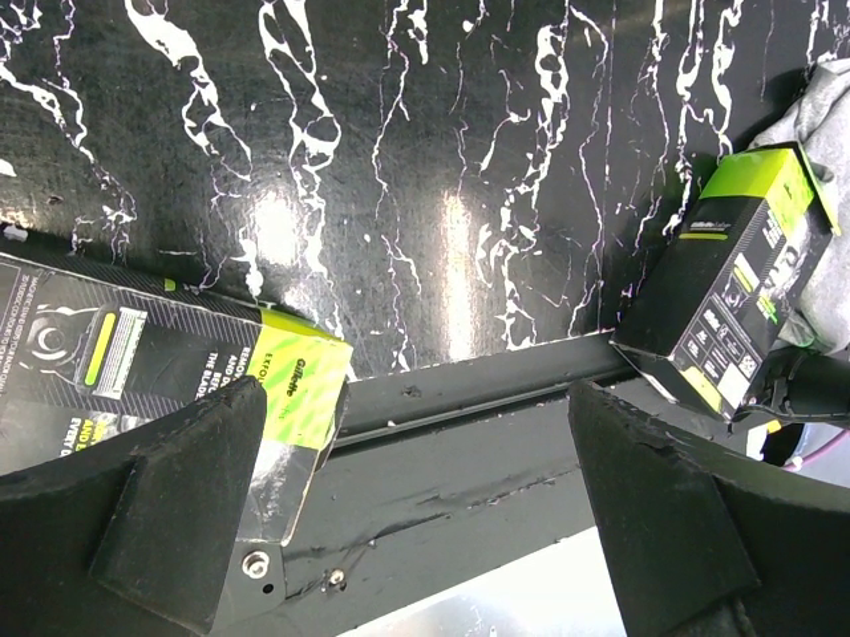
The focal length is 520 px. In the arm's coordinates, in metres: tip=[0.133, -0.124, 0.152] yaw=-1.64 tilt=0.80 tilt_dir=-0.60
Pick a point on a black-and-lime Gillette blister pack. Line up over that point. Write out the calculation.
Black-and-lime Gillette blister pack: pixel (108, 348)
Spot straight below the gripper: (319, 326)
Offset right in the image ≈ -0.083 m
Offset up in the image ≈ 0.000 m
Image right, in the arm's axes = (cos(yaw), sin(yaw)) = (cos(-1.64), sin(-1.64)) = (-0.069, -0.998)
Image up, in the arm's axes = (-sin(yaw), cos(yaw)) = (0.998, -0.069)
Move = offset right × image right + offset up × image up = -0.083 × (-0.069, -0.998) + 0.000 × (0.998, -0.069) = (0.006, 0.083) m
New position = tip + move = (0.133, -0.124) + (0.006, 0.083) = (0.139, -0.041) m
Distance to move = √(0.006² + 0.083²) = 0.083 m
Lined up already (within 0.02 m)? 0.083 ≥ 0.02, so no
